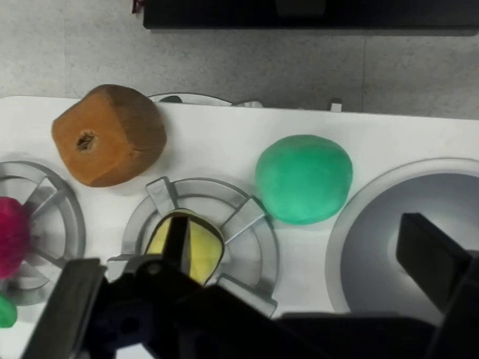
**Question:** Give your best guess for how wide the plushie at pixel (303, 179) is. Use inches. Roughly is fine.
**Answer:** 3in.

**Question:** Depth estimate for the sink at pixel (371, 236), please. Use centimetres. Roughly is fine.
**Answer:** 30cm.

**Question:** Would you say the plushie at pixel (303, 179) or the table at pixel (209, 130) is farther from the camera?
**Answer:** The table.

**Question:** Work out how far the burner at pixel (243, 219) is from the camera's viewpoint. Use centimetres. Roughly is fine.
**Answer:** 30cm.

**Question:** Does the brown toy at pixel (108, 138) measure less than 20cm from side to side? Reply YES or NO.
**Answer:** YES.

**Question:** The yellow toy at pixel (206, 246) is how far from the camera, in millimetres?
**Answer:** 264mm.

